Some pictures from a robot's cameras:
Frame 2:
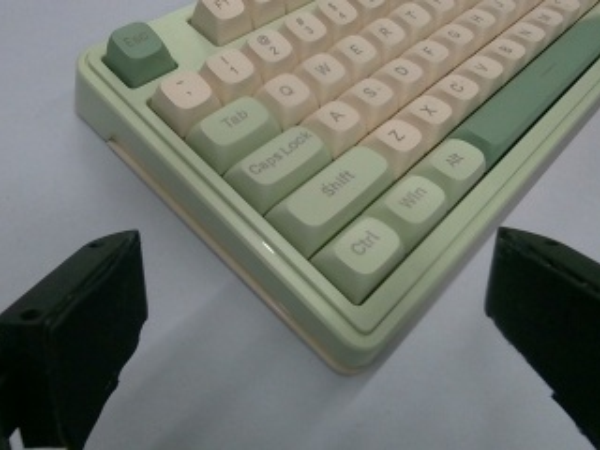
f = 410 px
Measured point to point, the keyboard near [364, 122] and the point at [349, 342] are 0.074 metres apart.
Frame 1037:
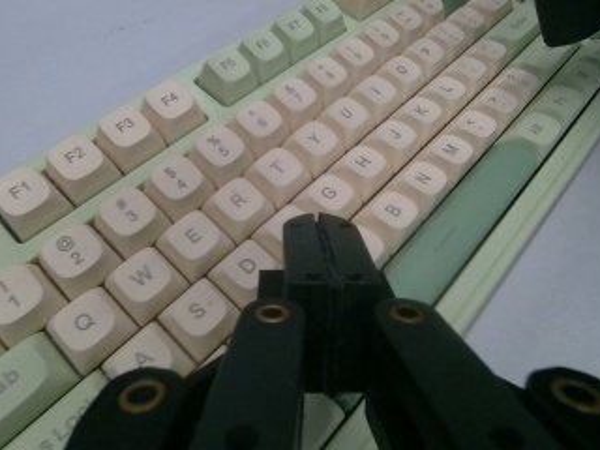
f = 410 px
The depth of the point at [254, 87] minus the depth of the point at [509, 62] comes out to -0.032 metres.
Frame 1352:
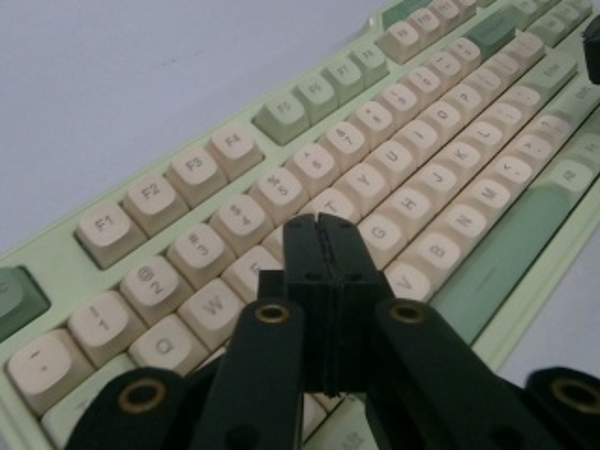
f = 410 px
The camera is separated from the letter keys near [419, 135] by 0.179 metres.
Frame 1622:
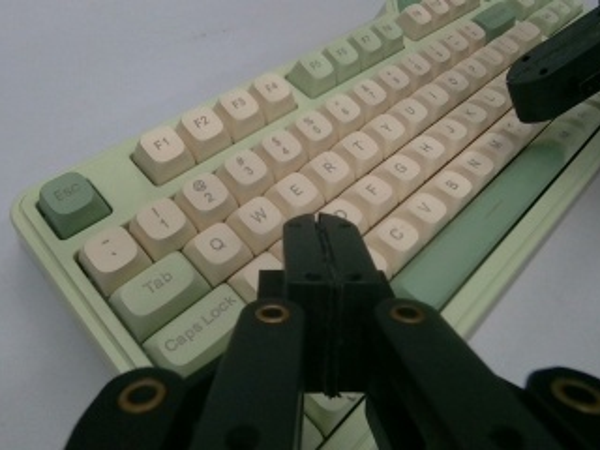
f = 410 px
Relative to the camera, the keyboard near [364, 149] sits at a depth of 0.174 metres.
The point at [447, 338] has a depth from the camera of 0.066 metres.
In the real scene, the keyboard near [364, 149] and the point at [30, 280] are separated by 0.145 metres, point to point.
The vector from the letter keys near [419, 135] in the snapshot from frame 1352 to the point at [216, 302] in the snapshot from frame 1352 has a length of 0.112 metres.
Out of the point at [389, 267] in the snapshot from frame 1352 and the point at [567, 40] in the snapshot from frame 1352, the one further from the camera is the point at [567, 40] in the snapshot from frame 1352.
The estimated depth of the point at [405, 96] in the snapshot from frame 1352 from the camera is 0.188 metres.
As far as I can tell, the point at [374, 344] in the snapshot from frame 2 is 0.108 metres from the camera.
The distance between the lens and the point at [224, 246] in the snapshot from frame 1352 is 0.138 metres.
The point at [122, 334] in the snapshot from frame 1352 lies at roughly 0.119 metres from the camera.
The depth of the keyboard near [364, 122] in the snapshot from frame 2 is 0.141 metres.
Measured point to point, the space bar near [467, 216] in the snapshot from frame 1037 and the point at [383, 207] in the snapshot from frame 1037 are 0.029 metres apart.
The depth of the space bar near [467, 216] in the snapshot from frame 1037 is 0.139 metres.
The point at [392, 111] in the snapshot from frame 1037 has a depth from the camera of 0.168 metres.
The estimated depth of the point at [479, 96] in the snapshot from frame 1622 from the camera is 0.209 metres.
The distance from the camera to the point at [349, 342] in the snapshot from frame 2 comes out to 0.107 metres.
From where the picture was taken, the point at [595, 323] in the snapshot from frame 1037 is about 0.152 metres away.
